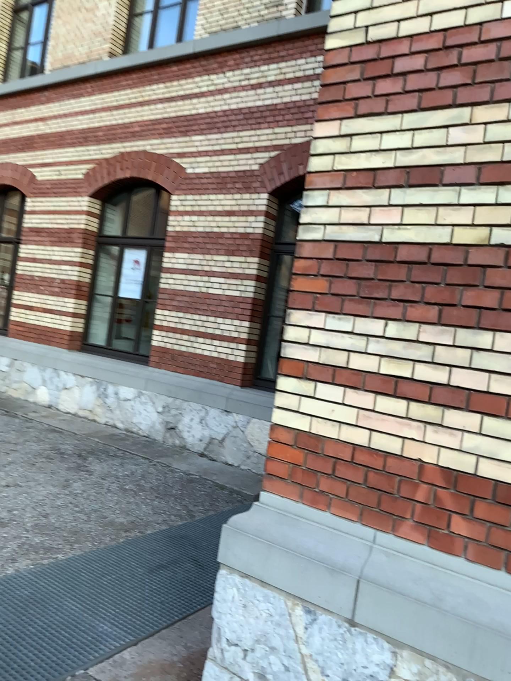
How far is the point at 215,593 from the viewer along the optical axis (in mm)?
2305

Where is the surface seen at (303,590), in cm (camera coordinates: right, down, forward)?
(18, 94, 207)

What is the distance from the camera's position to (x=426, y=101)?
2.09 meters

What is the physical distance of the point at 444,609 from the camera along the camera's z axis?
1.82m

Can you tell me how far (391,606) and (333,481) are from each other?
470 mm

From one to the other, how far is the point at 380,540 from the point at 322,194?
1340 mm

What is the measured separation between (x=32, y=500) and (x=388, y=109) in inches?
158

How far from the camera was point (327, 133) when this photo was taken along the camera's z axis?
230 cm

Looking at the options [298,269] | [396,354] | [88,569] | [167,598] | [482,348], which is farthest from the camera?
[88,569]

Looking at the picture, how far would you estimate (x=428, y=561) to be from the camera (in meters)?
1.94

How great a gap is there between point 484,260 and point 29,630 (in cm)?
277

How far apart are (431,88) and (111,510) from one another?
4.00 m

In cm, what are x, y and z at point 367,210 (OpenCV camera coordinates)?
(43, -47, 218)

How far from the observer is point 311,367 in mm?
2262

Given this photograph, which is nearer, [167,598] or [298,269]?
[298,269]

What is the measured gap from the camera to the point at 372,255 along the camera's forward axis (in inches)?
84.8

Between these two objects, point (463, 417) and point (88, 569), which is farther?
point (88, 569)

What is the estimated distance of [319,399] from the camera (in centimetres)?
223

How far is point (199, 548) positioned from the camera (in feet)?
14.0

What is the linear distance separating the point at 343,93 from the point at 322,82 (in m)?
0.12

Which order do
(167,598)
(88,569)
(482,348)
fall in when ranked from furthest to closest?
1. (88,569)
2. (167,598)
3. (482,348)

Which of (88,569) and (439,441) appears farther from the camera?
(88,569)

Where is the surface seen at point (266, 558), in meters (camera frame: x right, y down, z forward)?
(0.04, 0.87, 2.19)
